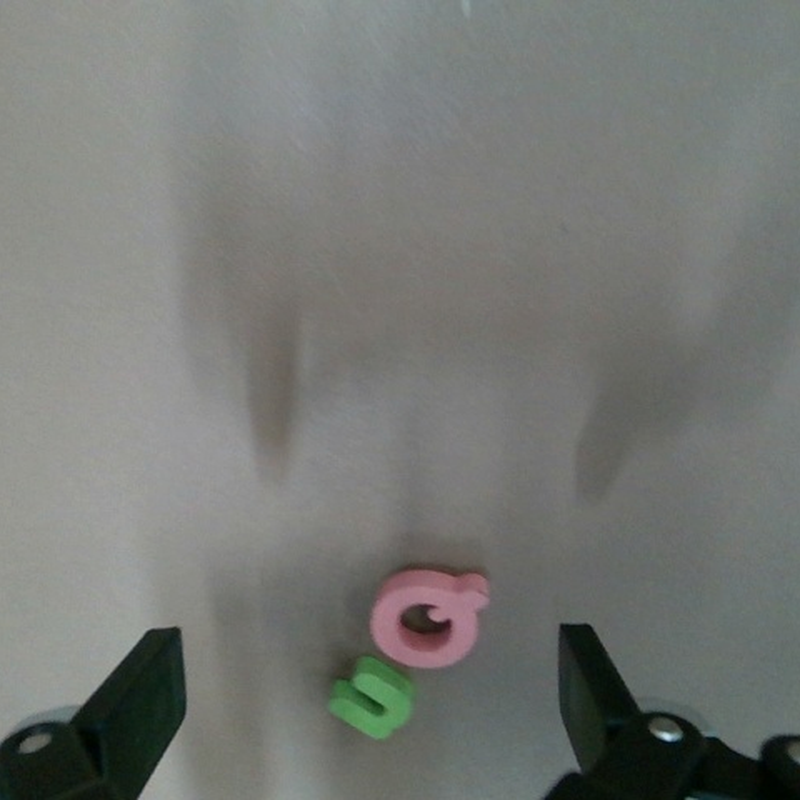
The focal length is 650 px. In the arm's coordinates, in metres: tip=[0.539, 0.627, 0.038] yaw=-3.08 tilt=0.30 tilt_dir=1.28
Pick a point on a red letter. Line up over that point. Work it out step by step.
Red letter: at (427, 619)
Spot straight below the gripper: (391, 543)
Offset right in the picture ~ 0.011 m
Offset up in the picture ~ -0.030 m
Picture right, in the arm's axes = (cos(yaw), sin(yaw)) = (cos(-3.08), sin(-3.08)) = (-0.998, -0.062)
Picture up, in the arm's axes = (-sin(yaw), cos(yaw)) = (0.062, -0.998)
Move = offset right * picture right + offset up * picture up = 0.011 * (-0.998, -0.062) + (-0.030) * (0.062, -0.998) = (-0.013, 0.029) m
New position = tip + move = (0.539, 0.627) + (-0.013, 0.029) = (0.526, 0.656) m
Length of the move = sqrt((-0.013)**2 + 0.029**2) = 0.032 m
Lined up before the move (within 0.02 m)? 0.032 >= 0.02, so no
